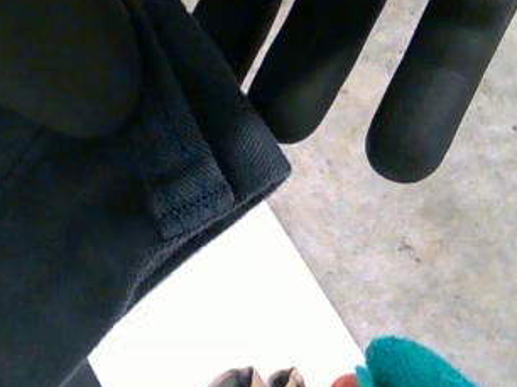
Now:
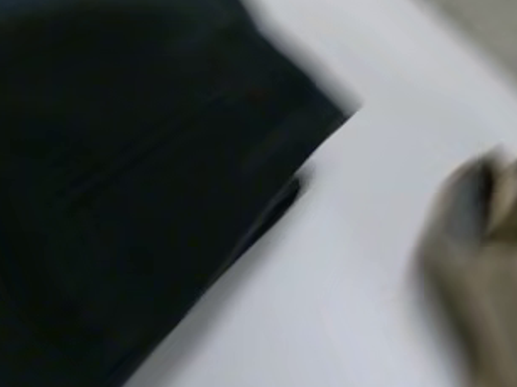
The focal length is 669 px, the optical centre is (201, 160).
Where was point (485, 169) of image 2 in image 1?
[244, 380]
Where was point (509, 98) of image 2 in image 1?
[306, 298]
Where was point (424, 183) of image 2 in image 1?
[196, 380]
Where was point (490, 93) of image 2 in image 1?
[290, 293]
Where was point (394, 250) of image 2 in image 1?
out of view
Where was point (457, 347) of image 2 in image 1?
out of view
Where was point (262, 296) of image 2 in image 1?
out of view
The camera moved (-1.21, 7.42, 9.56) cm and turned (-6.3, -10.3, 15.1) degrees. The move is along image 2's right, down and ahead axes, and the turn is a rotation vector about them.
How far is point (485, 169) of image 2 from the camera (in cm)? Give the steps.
In image 1: (244, 380)
Lens distortion: small
Without the rotation = (244, 380) rotated by (6.3, 10.3, -15.1) degrees = (411, 273)
Shift in y = 273 - 169 = 104 px
Pixels from centre = 273 - 160 = 113 px
Depth = (focal length * move down - pixels from centre * move ahead) / shift = (669 * 7.42 - 113 * 9.56) / 104 = (4963.98 - 1080.28) / 104 = 3883.7 / 104 = 37.3 cm
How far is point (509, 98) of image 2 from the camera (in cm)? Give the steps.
In image 1: (306, 298)
Lens distortion: small
Without the rotation = (306, 298) rotated by (6.3, 10.3, -15.1) degrees = (455, 179)
Shift in y = 179 - 98 = 81 px
Pixels from centre = 179 - 160 = 19 px
Depth = (focal length * move down - pixels from centre * move ahead) / shift = (669 * 7.42 - 19 * 9.56) / 81 = (4963.98 - 181.64) / 81 = 4782.34 / 81 = 59.0 cm
